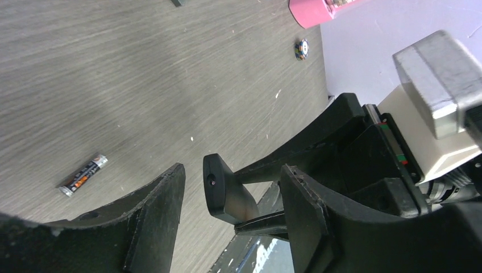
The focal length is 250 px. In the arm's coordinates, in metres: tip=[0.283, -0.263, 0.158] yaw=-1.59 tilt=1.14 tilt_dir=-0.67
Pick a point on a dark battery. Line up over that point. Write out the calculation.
Dark battery: pixel (96, 164)
Where the gripper would land: (116, 149)
Gap right in the image ~ -0.022 m
Gap up in the image ~ -0.010 m
Image right, in the arm's axes = (cos(yaw), sin(yaw)) = (cos(-1.59), sin(-1.59)) = (-0.019, -1.000)
Image up, in the arm's axes = (-sin(yaw), cos(yaw)) = (1.000, -0.019)
Move = gap right * image right + gap up * image up = -0.022 * (-0.019, -1.000) + (-0.010) * (1.000, -0.019) = (-0.010, 0.022) m
New position = tip + move = (0.283, -0.263) + (-0.010, 0.022) = (0.273, -0.241) m
Distance to move = sqrt((-0.010)**2 + 0.022**2) = 0.024 m
Lined up before the move (within 0.02 m)? 0.024 >= 0.02, so no
